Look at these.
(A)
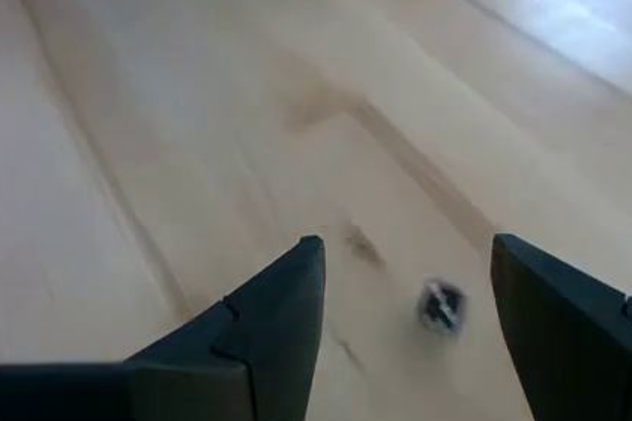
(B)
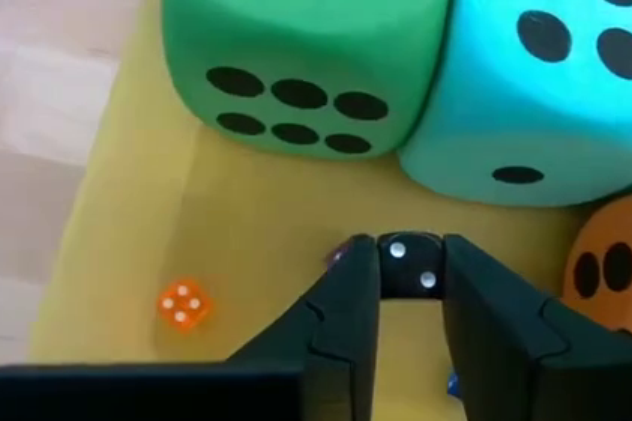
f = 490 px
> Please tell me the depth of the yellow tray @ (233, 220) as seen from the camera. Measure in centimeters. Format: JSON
{"estimate_cm": 18.7}
